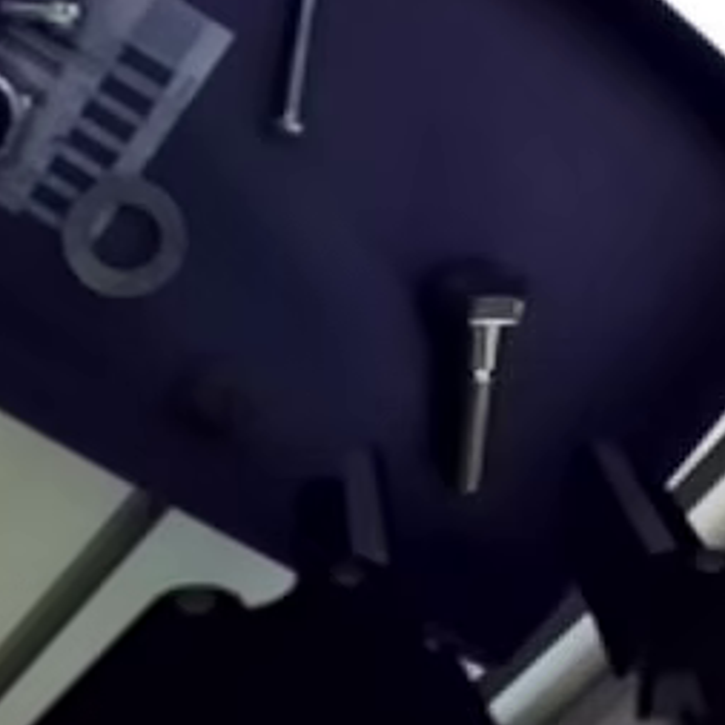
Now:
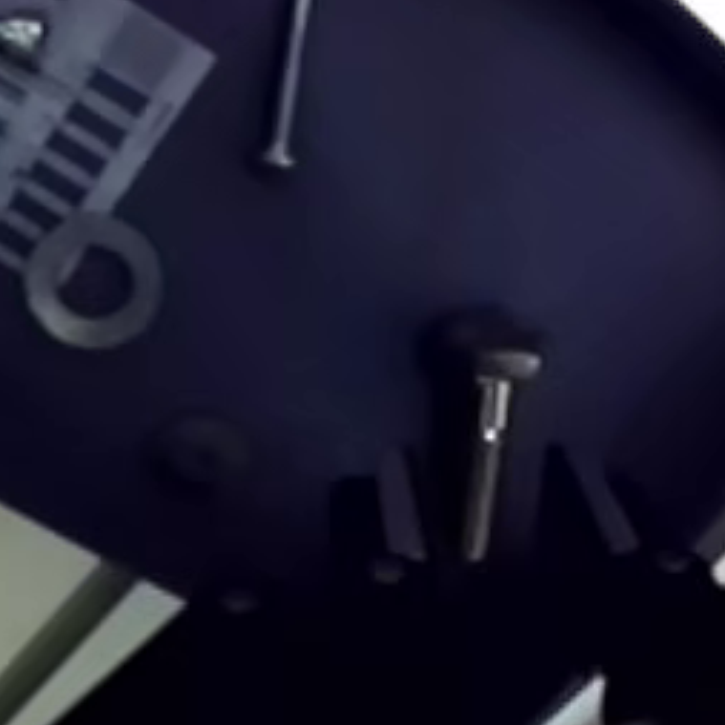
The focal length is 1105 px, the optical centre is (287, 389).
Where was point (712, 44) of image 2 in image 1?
[679, 26]
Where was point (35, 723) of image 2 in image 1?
[62, 657]
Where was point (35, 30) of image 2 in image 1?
[74, 10]
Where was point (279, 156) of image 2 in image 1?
[289, 123]
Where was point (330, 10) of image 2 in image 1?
out of view
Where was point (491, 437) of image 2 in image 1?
[482, 377]
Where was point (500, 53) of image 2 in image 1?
[486, 31]
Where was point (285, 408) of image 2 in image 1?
[295, 352]
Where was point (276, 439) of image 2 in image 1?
[288, 381]
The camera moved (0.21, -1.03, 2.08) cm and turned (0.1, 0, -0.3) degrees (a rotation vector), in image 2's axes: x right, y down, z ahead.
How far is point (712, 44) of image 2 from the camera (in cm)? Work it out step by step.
Same point in image 1: (679, 26)
Lens distortion: too large to triangulate
Depth by eye ≈ 15.4 cm
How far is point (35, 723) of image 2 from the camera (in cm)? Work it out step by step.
Same point in image 1: (62, 657)
Lens distortion: too large to triangulate
Depth by eye ≈ 23.3 cm
